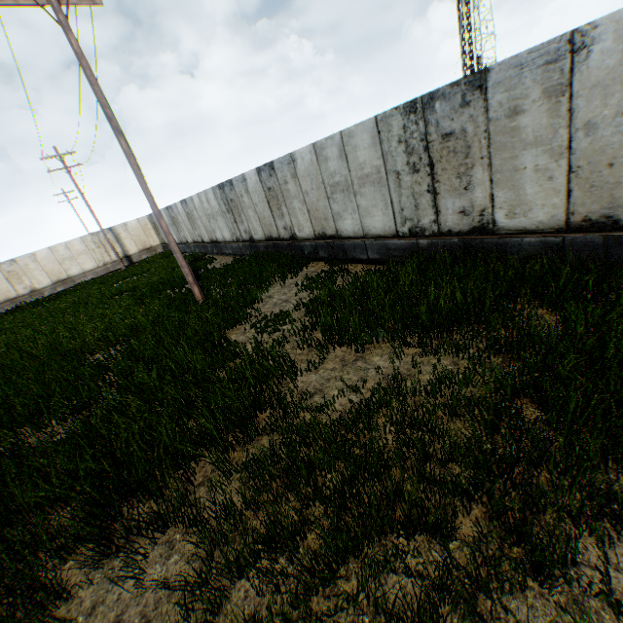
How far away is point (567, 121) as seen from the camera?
4.89m

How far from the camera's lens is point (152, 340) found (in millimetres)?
8328

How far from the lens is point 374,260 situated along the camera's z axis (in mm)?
10031

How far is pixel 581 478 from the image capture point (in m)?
2.67

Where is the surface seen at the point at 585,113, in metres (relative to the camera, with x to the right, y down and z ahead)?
(4.13, -2.99, 4.70)

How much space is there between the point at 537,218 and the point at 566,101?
1.83 meters

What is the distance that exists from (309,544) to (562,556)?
6.55ft

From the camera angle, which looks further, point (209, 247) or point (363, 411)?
point (209, 247)

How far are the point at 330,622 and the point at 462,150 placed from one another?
24.1 ft

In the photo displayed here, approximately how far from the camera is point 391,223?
8.40m

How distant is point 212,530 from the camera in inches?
125

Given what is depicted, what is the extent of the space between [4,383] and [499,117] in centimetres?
1387

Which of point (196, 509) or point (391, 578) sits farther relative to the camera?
point (196, 509)

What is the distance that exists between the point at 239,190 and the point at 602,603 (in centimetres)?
1478

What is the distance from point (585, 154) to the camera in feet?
16.1

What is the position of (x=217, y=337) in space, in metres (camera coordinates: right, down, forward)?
(-2.26, 0.62, 7.48)

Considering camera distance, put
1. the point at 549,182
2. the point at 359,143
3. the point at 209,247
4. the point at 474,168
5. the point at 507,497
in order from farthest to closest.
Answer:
the point at 209,247, the point at 359,143, the point at 474,168, the point at 549,182, the point at 507,497

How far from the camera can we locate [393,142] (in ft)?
23.8

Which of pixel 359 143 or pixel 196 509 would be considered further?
pixel 359 143

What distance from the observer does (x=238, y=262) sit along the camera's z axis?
1395 centimetres

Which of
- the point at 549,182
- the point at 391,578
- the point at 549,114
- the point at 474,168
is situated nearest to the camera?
the point at 391,578

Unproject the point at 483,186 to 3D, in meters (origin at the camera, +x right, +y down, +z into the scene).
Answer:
(3.45, -2.51, 6.25)

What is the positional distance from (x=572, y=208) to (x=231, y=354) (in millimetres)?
6884
